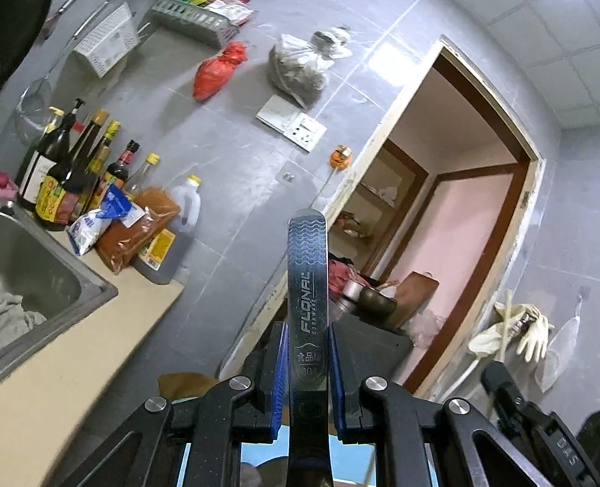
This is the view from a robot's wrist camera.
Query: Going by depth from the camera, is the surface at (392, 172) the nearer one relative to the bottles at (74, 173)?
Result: no
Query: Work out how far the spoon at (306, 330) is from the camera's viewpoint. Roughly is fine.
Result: approximately 4 in
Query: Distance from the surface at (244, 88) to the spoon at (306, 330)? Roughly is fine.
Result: approximately 28 in
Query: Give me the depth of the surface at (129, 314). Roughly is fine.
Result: approximately 15 in
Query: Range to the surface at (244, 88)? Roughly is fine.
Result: approximately 25 in
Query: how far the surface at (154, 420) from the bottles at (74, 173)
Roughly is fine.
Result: approximately 23 in
